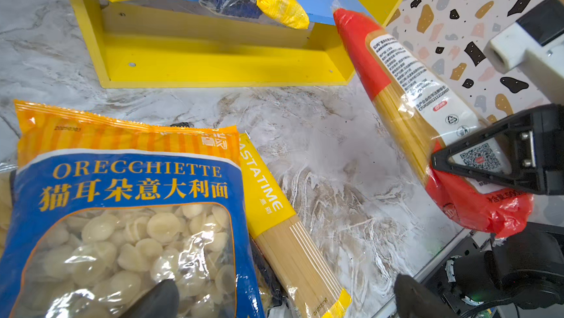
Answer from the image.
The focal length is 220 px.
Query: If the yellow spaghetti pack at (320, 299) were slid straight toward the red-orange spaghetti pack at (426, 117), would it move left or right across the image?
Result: right
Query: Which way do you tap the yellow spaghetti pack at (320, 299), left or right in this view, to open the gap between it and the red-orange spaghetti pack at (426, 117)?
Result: left
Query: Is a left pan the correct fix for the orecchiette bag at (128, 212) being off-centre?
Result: yes
